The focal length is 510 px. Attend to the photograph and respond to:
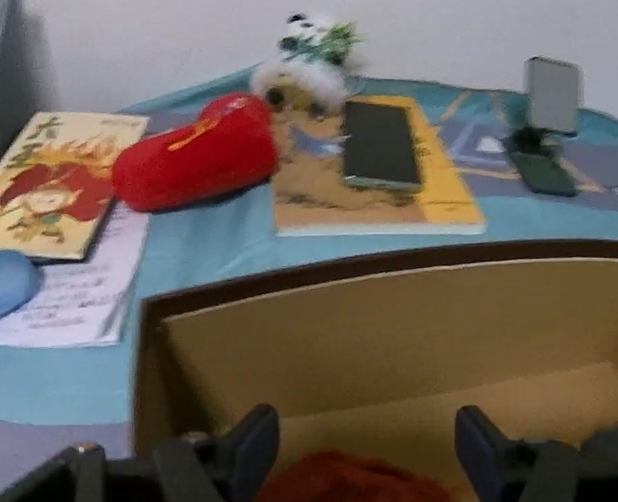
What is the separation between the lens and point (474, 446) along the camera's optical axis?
4.37 inches

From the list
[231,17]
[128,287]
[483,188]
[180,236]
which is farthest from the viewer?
[231,17]

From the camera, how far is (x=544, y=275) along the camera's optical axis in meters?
0.243

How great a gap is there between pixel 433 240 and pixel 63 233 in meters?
0.297

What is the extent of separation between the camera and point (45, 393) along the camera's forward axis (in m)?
0.284

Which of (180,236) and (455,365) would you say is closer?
(455,365)

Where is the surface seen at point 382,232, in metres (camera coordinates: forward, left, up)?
(0.400, -0.058, 0.015)

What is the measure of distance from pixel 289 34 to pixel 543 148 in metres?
0.318

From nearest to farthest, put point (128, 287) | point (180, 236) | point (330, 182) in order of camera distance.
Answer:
1. point (128, 287)
2. point (180, 236)
3. point (330, 182)

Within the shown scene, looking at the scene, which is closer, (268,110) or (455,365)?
(455,365)

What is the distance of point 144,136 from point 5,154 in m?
0.148

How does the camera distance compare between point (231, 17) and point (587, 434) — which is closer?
point (587, 434)

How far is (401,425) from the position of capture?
27.1 cm

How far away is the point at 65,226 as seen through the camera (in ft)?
1.248

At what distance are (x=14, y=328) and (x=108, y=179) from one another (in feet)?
0.524

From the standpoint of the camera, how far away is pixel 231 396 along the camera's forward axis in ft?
0.846

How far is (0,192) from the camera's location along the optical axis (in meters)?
0.397

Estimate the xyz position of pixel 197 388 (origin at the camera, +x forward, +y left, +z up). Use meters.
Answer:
(0.250, 0.058, -0.069)

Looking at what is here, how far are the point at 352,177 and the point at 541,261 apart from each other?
22.3 centimetres

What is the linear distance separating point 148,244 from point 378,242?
0.598 feet

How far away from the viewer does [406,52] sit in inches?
21.92

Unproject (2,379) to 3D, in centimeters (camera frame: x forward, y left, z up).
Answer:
(28.7, 20.7, -7.9)

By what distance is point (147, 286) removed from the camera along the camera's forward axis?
0.361m
